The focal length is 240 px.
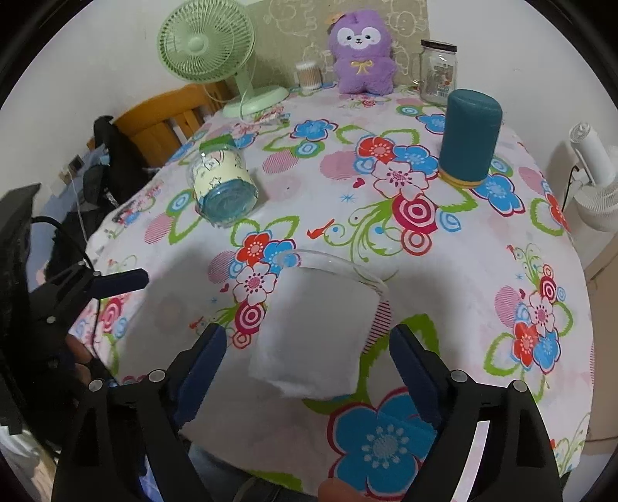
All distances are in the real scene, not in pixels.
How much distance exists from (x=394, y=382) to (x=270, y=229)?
0.599 feet

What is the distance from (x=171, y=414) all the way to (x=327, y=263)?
169 millimetres

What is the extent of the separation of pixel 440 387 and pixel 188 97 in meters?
0.85

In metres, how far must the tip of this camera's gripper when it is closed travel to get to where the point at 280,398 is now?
0.07

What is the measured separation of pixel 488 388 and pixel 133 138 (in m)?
1.19

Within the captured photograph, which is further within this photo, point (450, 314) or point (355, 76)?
point (355, 76)

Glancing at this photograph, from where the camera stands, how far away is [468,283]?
0.17 meters

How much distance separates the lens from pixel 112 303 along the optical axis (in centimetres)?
23.9

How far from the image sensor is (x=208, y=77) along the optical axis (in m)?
0.36

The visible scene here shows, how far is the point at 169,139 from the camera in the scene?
2.342 feet

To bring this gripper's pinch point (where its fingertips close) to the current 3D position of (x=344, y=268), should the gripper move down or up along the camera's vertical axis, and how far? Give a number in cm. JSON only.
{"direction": "up", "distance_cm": 3.3}

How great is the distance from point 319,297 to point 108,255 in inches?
15.17

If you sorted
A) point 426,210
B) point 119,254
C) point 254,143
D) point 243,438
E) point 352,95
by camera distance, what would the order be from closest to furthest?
point 243,438, point 426,210, point 119,254, point 254,143, point 352,95

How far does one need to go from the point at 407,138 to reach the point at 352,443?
36.1cm

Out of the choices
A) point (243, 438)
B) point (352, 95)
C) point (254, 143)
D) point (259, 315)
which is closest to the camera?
point (243, 438)

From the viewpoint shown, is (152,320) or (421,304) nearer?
(421,304)

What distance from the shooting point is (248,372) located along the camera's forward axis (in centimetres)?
16.8

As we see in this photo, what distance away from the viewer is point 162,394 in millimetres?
62

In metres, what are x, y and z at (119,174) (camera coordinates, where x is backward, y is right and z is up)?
(-0.681, -0.752, 0.358)

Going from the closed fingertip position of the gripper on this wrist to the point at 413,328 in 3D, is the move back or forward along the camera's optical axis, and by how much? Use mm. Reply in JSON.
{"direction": "forward", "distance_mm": 32}

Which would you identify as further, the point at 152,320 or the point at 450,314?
the point at 152,320

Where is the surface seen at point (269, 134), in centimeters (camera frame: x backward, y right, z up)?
(-36.2, -6.5, 22.1)

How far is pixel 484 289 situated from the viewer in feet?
0.53

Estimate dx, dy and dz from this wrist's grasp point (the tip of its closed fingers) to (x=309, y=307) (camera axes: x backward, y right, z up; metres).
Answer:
(0.007, 0.000, 0.014)

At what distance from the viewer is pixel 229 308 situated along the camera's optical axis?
7.95 inches

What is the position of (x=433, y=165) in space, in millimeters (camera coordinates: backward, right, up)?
(-249, 158, 122)

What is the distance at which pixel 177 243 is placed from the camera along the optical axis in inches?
10.43
